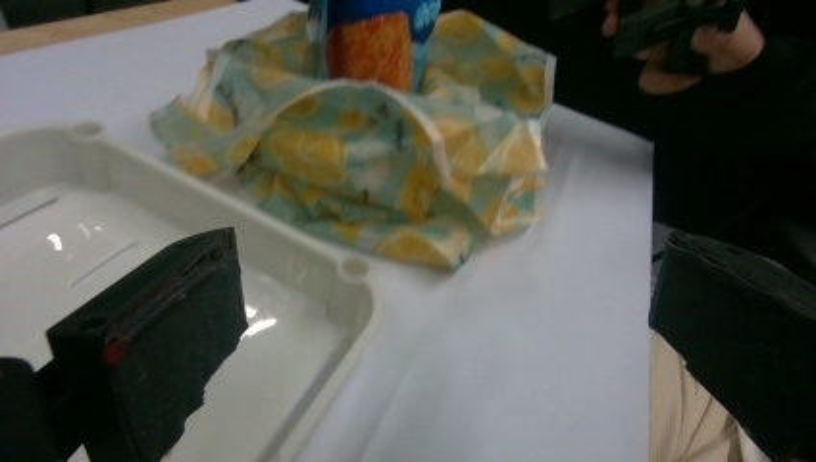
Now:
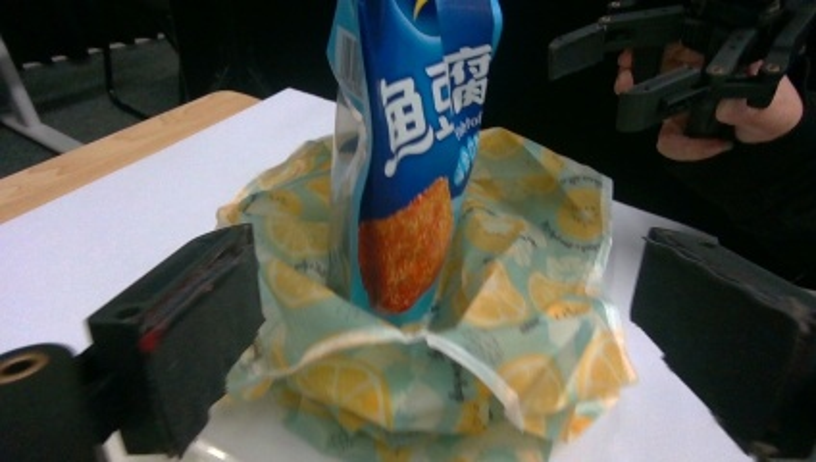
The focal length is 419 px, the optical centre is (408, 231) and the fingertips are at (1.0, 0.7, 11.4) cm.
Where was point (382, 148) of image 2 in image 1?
out of view
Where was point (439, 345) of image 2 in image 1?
[384, 90]
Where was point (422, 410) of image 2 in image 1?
[369, 155]
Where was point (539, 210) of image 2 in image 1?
[495, 93]
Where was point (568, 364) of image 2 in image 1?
[491, 143]
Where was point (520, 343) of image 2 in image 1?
[450, 109]
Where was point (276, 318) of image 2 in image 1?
[255, 102]
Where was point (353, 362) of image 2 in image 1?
[316, 127]
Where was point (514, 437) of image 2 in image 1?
[449, 222]
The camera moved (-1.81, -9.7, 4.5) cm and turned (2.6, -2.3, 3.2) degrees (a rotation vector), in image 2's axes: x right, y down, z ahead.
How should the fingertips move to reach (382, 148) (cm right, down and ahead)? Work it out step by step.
In image 1: out of view, so can't triangulate
Estimated depth ≈ 17.6 cm
Right of the camera = (x - centre x) * depth / focal length = (382 - 408) * 17.6 / 419 = -1.1 cm
Down from the camera = (y - centre y) * depth / focal length = (148 - 231) * 17.6 / 419 = -3.5 cm
From the fingertips = (right, down, depth) - fingertips = (-1.1, -3.5, 17.6) - (1.0, 0.7, 11.4) = (-2.1, -4.2, 6.2) cm
Between the fingers? no
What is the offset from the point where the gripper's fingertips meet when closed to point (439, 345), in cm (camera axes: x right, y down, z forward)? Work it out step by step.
In image 1: (384, 90)
Lens distortion: small
Without the rotation = (384, 90) rotated by (-2.6, 2.3, -3.2) degrees = (394, 112)
Disparity in y = 112 - 345 = -233 px
Pixels from centre = 112 - 231 = -119 px
Depth = (focal length * move down - pixels from centre * move ahead) / disparity = (419 * (-9.7) - (-119) * 4.5) / (-233) = (-4064.3 - (-535.5)) / (-233) = -3528.8 / (-233) = 15.1 cm
Right of the camera = (x - centre x) * depth / focal length = (439 - 408) * 15.1 / 419 = 1.1 cm
Down from the camera = (y - centre y) * depth / focal length = (345 - 231) * 15.1 / 419 = 4.1 cm
From the fingertips = (right, down, depth) - fingertips = (1.1, 4.1, 15.1) - (1.0, 0.7, 11.4) = (0.1, 3.4, 3.7) cm
Between the fingers? no
